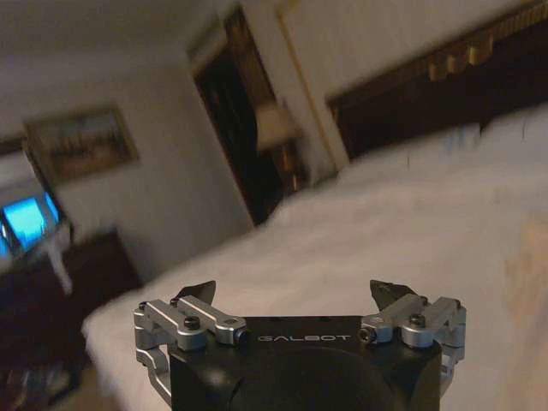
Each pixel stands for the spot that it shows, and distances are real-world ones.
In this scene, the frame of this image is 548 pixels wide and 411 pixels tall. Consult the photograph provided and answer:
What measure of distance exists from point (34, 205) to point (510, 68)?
3.507 metres

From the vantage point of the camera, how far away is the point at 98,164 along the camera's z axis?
10.458ft

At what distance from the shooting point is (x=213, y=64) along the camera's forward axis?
11.475 feet

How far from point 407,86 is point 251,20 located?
5.049 ft

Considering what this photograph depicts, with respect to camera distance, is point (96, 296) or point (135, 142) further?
point (135, 142)

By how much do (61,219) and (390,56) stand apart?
2931 mm

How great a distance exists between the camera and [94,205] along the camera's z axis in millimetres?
3143

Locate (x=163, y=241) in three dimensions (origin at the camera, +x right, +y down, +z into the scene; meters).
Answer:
(-1.174, 0.319, 3.506)

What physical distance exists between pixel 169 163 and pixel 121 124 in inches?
23.73

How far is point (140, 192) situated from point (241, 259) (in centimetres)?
236.8

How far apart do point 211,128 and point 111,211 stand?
1.487 m

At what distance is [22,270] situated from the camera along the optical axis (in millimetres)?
2388

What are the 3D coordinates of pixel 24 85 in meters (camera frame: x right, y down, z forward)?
(-2.186, -1.084, 2.890)

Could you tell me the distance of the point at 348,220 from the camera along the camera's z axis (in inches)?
53.13

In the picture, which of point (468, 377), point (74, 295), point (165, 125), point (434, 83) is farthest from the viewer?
point (165, 125)

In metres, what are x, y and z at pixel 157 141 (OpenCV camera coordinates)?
(-1.260, -0.729, 3.568)

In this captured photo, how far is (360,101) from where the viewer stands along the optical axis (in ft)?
7.892

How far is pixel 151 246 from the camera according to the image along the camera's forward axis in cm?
342.2

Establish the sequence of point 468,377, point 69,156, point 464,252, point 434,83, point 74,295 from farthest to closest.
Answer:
point 69,156, point 74,295, point 434,83, point 464,252, point 468,377

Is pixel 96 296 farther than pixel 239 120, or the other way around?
pixel 239 120

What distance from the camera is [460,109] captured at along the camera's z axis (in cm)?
197.3

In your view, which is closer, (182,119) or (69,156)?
(69,156)

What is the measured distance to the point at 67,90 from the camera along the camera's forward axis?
3.086 metres
